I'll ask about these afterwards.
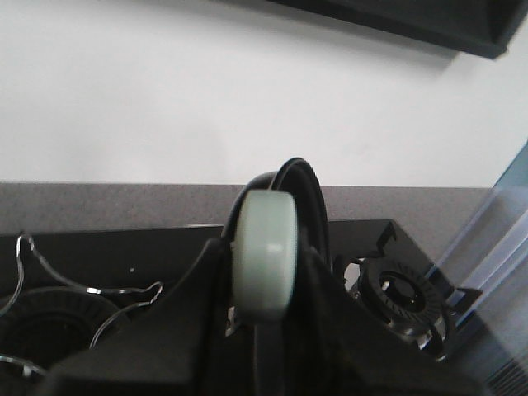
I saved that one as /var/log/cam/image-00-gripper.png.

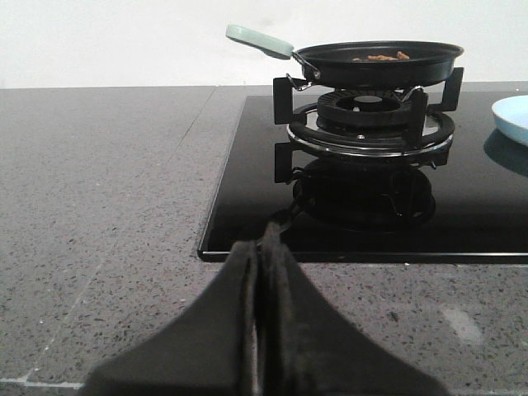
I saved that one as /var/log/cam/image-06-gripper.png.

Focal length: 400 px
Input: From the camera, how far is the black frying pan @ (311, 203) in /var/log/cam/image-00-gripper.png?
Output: About 25.8 cm
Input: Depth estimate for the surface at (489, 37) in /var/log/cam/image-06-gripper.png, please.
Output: About 66.5 cm
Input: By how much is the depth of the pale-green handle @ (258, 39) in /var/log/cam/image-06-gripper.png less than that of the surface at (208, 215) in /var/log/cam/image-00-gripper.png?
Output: 24.5 cm
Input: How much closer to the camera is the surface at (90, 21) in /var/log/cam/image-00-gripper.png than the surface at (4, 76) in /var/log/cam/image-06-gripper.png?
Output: 27.4 cm
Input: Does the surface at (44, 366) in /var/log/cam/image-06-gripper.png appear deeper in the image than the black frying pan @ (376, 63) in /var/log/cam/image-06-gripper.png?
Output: No
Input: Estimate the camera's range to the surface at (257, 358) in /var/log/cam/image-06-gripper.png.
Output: About 9.8 cm
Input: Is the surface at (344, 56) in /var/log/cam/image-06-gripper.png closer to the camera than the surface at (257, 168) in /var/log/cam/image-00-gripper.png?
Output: Yes
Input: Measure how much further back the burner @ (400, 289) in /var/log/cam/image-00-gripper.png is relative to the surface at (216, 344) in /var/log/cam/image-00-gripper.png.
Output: About 46.0 cm
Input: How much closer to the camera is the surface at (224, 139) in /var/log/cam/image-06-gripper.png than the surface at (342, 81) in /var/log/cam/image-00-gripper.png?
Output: 17.3 cm
